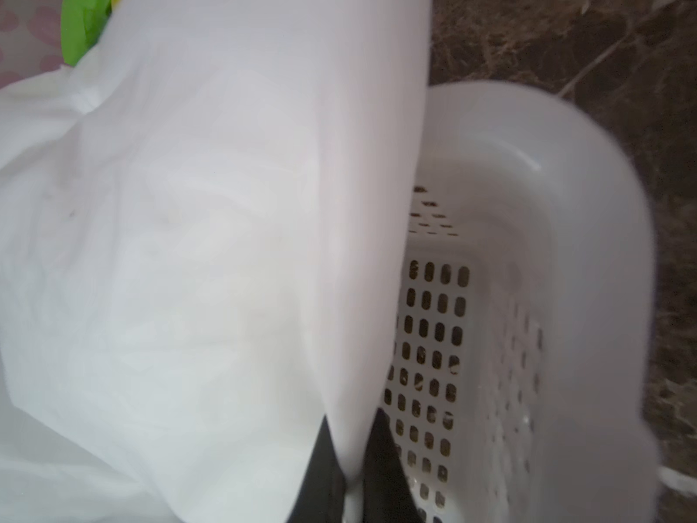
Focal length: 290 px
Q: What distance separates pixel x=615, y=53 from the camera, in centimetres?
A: Roughly 13.0 centimetres.
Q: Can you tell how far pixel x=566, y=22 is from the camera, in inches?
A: Roughly 5.4 inches.
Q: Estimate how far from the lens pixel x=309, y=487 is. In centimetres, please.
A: Roughly 6.4 centimetres.
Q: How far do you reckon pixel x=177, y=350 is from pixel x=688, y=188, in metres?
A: Roughly 0.204 metres.
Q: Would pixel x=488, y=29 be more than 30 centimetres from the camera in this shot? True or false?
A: False.
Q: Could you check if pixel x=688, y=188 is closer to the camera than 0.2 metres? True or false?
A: True.
